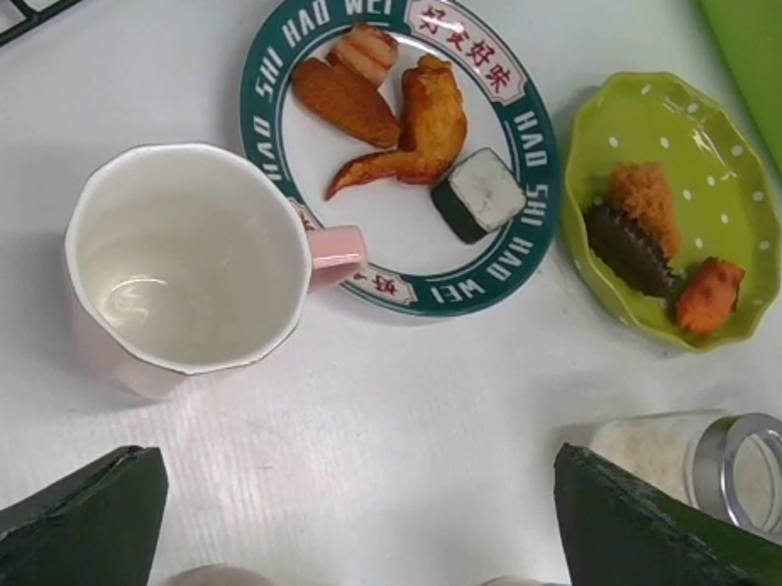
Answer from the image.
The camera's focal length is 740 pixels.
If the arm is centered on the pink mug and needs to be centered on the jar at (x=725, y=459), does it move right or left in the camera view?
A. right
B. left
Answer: A
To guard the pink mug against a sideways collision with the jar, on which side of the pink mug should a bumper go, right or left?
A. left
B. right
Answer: B
